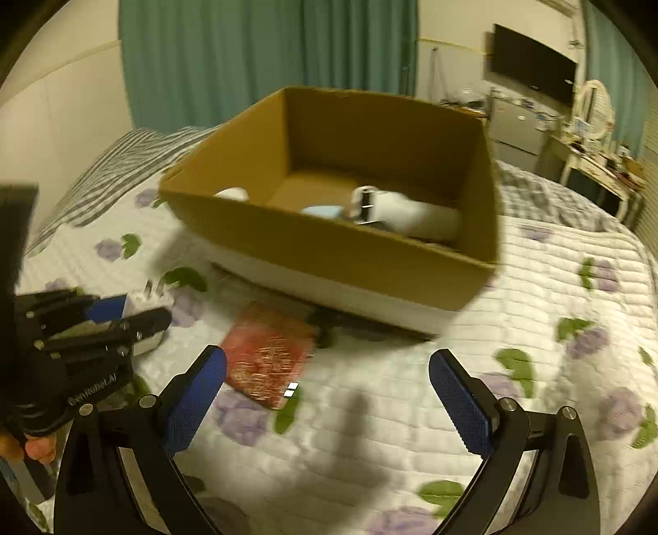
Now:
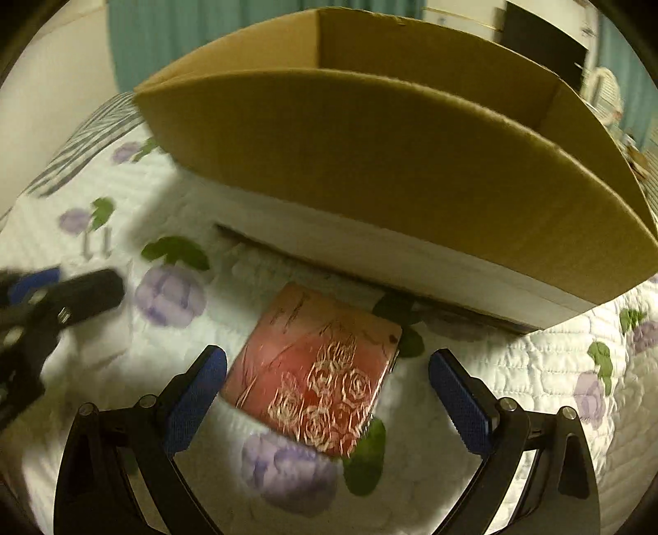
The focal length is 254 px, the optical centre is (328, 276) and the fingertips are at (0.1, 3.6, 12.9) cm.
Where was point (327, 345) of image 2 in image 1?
[270, 338]
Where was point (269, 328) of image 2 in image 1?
[238, 328]
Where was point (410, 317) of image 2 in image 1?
[333, 323]
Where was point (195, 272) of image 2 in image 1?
[197, 293]
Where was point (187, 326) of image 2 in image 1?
[191, 326]
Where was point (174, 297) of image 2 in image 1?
[183, 308]
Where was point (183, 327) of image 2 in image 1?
[188, 327]
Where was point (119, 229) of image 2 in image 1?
[145, 260]
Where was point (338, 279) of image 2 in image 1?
[287, 299]
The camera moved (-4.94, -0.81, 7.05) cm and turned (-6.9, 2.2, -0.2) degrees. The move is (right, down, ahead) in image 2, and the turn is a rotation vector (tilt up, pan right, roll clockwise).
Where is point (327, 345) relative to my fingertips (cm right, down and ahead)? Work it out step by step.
Match in image 1: (270, 338)
Lens distortion: small
Corrected for the turn = (270, 338) rotated by (6.9, -2.2, 0.2) degrees = (261, 307)
Parallax in x = 261 - 327 = -66 px
Pixels from centre = 261 - 328 = -67 px
Depth = (focal length * move right - pixels from centre * move ahead) / parallax = (254 * (-4.94) - (-67) * 7.05) / (-66) = (-1254.76 - (-472.35)) / (-66) = -782.41 / (-66) = 11.9 cm
Right of the camera = (x - centre x) * depth / focal length = (327 - 328) * 11.9 / 254 = 0.0 cm
Down from the camera = (y - centre y) * depth / focal length = (345 - 276) * 11.9 / 254 = 3.2 cm
From the fingertips = (right, down, depth) - fingertips = (0.0, 3.2, 11.9) - (0.1, 3.6, 12.9) = (-0.1, -0.4, -1.0) cm
Between the fingers? yes
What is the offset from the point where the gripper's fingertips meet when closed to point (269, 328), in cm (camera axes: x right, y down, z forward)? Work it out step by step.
Match in image 1: (238, 328)
Lens distortion: too large to triangulate
Depth by eye ~ 12.0 cm
Right of the camera = (x - centre x) * depth / focal length = (269 - 328) * 12.0 / 254 = -2.8 cm
Down from the camera = (y - centre y) * depth / focal length = (328 - 276) * 12.0 / 254 = 2.5 cm
From the fingertips = (right, down, depth) - fingertips = (-2.8, 2.5, 12.0) - (0.1, 3.6, 12.9) = (-2.9, -1.1, -0.9) cm
Between the fingers? maybe
